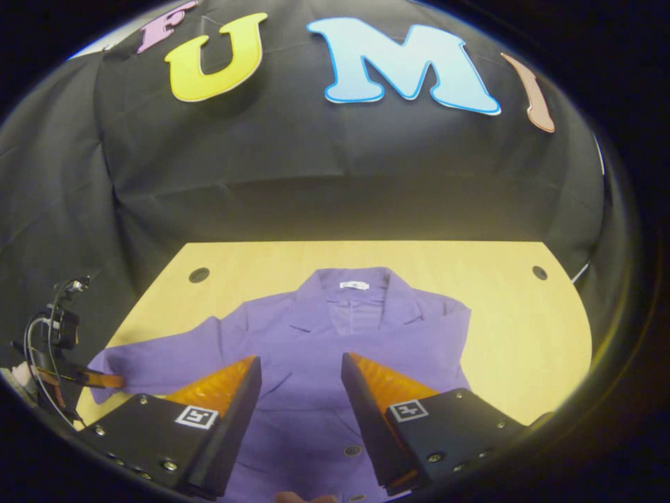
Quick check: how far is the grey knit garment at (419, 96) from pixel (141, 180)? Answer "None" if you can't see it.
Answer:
None
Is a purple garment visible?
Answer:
yes
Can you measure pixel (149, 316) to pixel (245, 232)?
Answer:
36.1 centimetres
